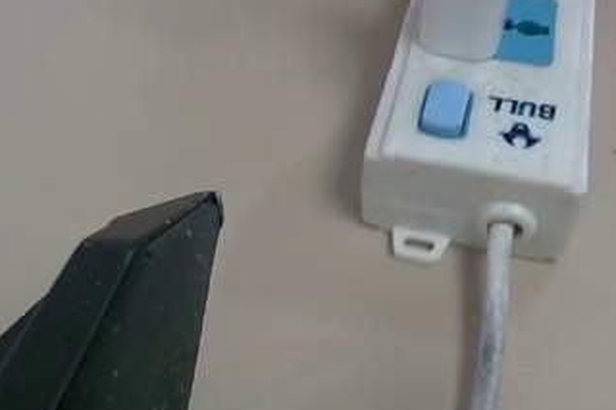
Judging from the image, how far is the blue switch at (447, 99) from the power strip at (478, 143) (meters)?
0.015 m.

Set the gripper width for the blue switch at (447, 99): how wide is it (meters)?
0.012 m.

